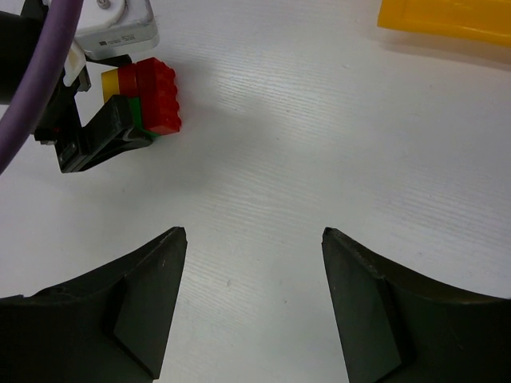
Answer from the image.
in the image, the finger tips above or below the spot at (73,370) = Above.
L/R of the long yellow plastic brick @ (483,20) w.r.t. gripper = Right.
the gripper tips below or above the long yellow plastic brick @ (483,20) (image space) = Below.
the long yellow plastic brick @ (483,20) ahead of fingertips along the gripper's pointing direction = 13.6 cm.
